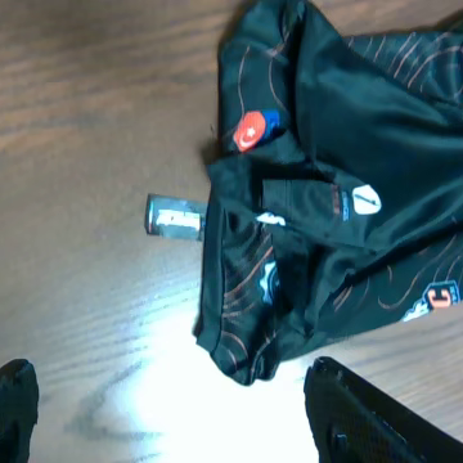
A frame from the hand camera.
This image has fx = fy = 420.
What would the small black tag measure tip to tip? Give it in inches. Roughly 1.8 inches
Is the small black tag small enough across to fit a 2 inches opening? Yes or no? Yes
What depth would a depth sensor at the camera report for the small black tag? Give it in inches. Roughly 12.8 inches
